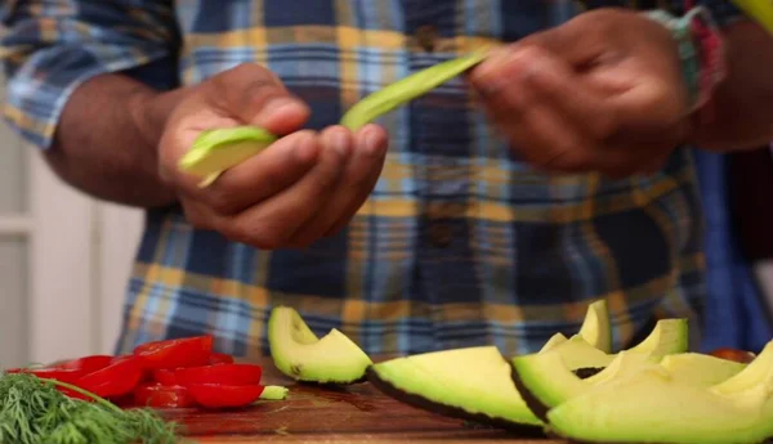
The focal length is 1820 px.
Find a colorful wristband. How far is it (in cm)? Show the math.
Pixel: (696, 52)
Edges: (686, 14), (709, 99)
Apparent size = √((709 − 686)² + (99 − 14)²) = 88 px
Physical size ≈ 4.4 cm
Depth = focal length × physical size ÷ apparent size = 1820 × 4.4 ÷ 88 = 91.0 cm
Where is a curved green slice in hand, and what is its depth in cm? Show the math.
Pixel: (407, 90)
Edges: (342, 122), (487, 52)
Apparent size = √((487 − 342)² + (122 − 52)²) = 161 px
Physical size ≈ 7.7 cm
Depth = focal length × physical size ÷ apparent size = 1820 × 7.7 ÷ 161 = 87.0 cm
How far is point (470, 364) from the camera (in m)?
0.777
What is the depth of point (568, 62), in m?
0.837
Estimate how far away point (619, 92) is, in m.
0.829
